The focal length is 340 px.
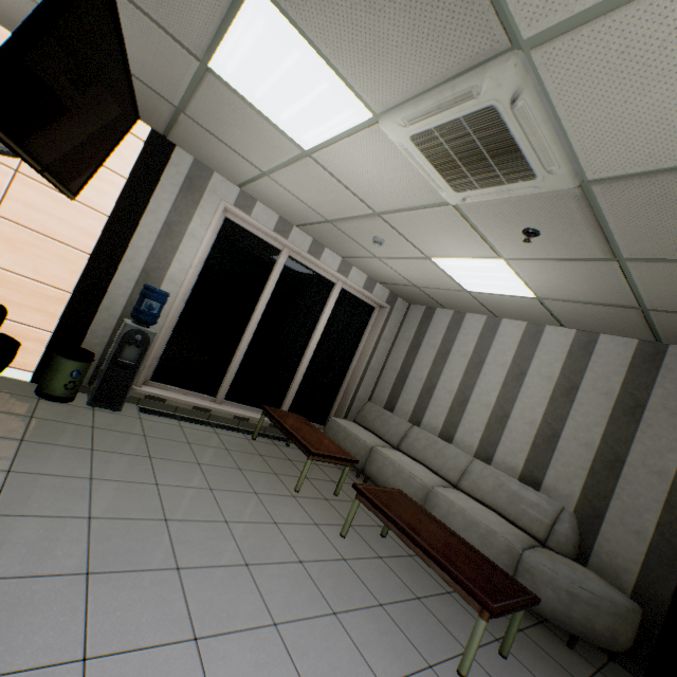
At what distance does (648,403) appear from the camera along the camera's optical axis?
3.82 metres

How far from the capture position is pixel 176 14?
7.25ft

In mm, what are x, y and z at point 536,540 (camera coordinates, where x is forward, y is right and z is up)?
(3967, 2324, -2361)

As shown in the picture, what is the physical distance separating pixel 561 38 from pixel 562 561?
4395 mm

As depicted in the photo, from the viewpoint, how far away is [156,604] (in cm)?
188

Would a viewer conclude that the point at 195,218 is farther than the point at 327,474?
No

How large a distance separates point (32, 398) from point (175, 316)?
5.86 feet

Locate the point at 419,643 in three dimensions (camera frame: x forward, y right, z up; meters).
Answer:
(2.44, 0.58, -2.20)

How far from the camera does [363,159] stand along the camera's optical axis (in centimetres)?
288

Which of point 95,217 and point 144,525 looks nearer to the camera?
point 144,525

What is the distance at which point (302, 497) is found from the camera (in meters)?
3.93

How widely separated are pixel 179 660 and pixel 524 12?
131 inches

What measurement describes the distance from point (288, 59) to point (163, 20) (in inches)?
37.5

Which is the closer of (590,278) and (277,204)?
(590,278)

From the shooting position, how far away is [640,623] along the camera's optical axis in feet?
10.8

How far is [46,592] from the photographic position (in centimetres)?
169

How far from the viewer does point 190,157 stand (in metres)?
4.38

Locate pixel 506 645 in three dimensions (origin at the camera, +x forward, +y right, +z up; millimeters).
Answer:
(2684, 1329, -2436)

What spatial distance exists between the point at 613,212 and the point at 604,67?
1.10 meters

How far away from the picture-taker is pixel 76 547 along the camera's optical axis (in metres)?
2.02

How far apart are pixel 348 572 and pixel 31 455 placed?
2736mm

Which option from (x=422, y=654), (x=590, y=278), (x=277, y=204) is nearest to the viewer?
(x=422, y=654)

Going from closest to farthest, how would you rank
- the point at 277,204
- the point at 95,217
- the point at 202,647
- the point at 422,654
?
the point at 202,647 → the point at 422,654 → the point at 95,217 → the point at 277,204
